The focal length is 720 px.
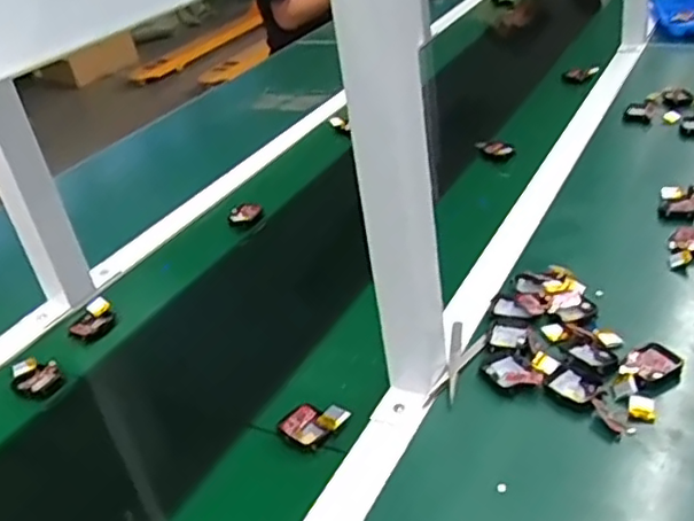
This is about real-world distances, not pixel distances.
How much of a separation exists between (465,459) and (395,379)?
0.097 metres

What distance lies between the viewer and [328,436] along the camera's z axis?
22.87 inches

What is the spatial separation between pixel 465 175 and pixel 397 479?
54.6 cm

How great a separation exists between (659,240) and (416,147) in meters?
0.335

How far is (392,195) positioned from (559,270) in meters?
0.256

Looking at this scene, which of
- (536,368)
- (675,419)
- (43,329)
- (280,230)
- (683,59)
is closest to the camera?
(675,419)

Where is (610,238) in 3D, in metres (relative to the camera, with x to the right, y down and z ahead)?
(0.275, -0.023, 0.737)

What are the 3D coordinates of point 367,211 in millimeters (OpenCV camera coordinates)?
(15, -36, 529)

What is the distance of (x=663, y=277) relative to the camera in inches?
26.80

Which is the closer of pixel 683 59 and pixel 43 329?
pixel 43 329

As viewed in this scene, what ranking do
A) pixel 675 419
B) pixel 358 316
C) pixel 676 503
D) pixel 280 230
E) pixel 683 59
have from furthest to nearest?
pixel 683 59, pixel 280 230, pixel 358 316, pixel 675 419, pixel 676 503

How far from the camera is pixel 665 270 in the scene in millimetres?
686

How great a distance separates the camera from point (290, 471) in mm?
561

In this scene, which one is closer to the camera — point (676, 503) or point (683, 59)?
point (676, 503)

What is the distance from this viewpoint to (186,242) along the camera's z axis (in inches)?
34.38

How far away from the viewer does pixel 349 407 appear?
1.976 ft

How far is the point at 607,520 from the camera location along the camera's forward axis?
48.2cm

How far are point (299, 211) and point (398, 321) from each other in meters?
0.395

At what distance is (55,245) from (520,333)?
48.6 centimetres

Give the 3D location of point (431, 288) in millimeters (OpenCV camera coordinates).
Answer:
(67, 22, 566)

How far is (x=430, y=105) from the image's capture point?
1.508 m

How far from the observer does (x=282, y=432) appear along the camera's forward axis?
591 mm

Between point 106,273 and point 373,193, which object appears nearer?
point 373,193
